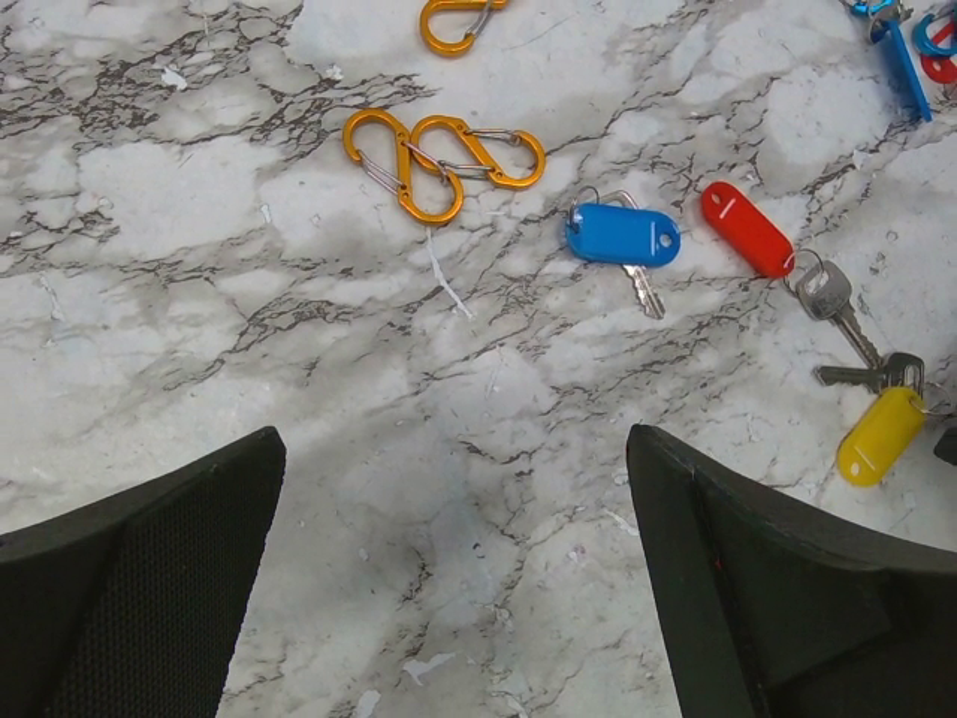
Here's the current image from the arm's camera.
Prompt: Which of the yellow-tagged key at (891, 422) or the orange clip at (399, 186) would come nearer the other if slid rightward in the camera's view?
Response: The orange clip

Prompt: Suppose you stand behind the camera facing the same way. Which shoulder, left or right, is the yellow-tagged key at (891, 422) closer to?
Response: Right

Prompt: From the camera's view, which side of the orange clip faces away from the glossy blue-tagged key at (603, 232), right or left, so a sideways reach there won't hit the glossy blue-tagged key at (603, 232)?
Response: Left

